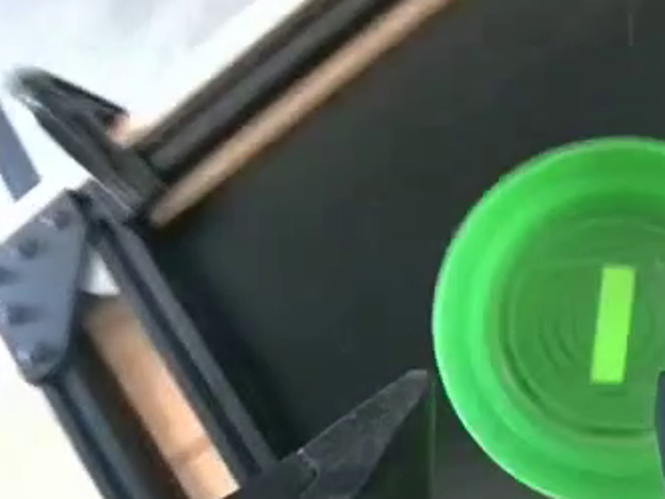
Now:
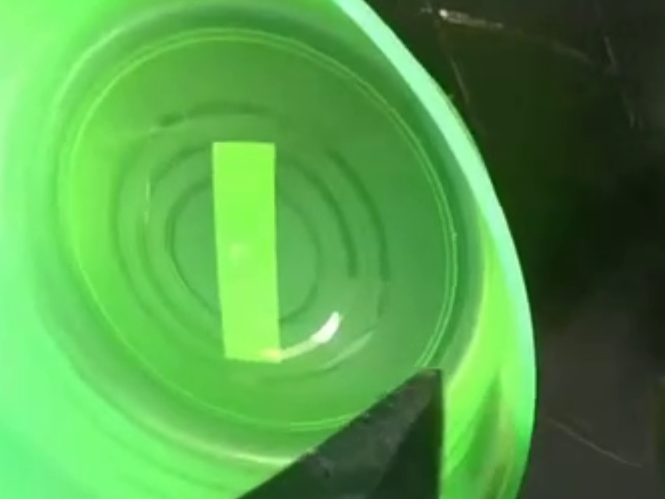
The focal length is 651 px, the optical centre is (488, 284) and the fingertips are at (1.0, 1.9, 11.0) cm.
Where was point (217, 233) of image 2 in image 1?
[599, 311]
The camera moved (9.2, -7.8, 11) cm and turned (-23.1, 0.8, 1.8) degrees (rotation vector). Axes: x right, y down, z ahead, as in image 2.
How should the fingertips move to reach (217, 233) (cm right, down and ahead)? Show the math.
Match in image 1: (599, 311)
Lens distortion: small
Without the rotation = (599, 311) rotated by (23.1, -0.8, -1.8) degrees = (593, 34)
Shift in x = 593 - 217 = 376 px
Pixels from centre = 593 - 488 = 105 px
Depth = (focal length * move right - pixels from centre * move ahead) / shift = (651 * 9.2 - 105 * 11) / 376 = (5989.2 - 1155) / 376 = 4834.2 / 376 = 12.9 cm
Right of the camera = (x - centre x) * depth / focal length = (217 - 488) * 12.9 / 651 = -5.4 cm
Down from the camera = (y - centre y) * depth / focal length = (233 - 284) * 12.9 / 651 = -1.0 cm
From the fingertips = (right, down, depth) - fingertips = (-5.4, -1.0, 12.9) - (1.0, 1.9, 11.0) = (-6.4, -2.9, 1.9) cm
Between the fingers? no
